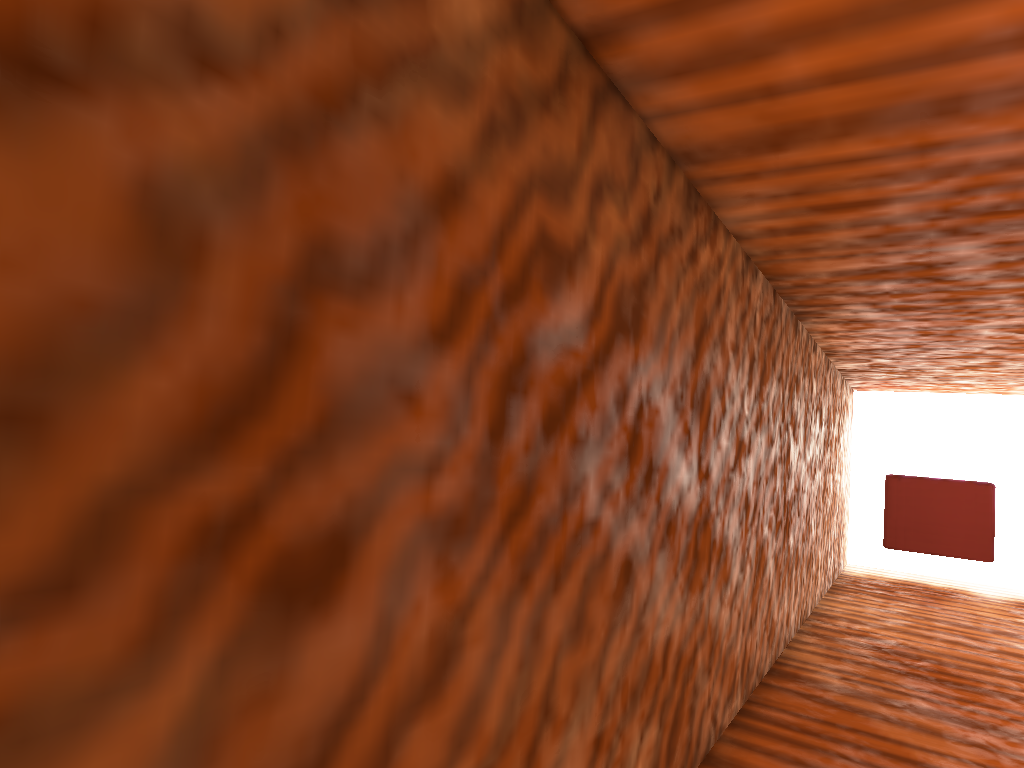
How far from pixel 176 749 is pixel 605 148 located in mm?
332

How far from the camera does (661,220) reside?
1.489 ft

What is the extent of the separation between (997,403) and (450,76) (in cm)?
738.6

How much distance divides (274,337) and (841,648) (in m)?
1.036

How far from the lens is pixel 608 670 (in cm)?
39.5

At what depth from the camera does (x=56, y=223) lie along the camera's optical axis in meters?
0.137

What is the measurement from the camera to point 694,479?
1.764ft

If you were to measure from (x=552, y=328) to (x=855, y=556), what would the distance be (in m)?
7.300

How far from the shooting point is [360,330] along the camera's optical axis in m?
0.213

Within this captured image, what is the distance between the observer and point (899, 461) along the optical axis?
646.0cm

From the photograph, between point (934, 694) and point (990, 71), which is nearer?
point (990, 71)

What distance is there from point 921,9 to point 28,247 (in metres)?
0.354

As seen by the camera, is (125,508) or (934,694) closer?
(125,508)

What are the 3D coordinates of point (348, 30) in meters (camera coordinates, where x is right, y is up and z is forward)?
(-0.050, 0.109, 0.205)

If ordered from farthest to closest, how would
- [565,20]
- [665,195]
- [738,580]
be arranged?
[738,580], [665,195], [565,20]

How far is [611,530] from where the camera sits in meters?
0.393

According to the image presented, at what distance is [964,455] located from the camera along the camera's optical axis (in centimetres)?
619.7

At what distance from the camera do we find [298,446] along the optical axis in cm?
19.2

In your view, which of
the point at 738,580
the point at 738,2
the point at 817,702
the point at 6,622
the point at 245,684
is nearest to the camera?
the point at 6,622

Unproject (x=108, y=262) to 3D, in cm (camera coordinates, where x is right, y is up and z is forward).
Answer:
(-8.9, 2.7, 14.6)

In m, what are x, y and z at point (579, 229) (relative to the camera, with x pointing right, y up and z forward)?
(0.035, 0.080, 0.346)

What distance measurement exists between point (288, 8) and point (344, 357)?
3.91 inches

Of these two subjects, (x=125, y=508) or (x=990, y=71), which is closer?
(x=125, y=508)
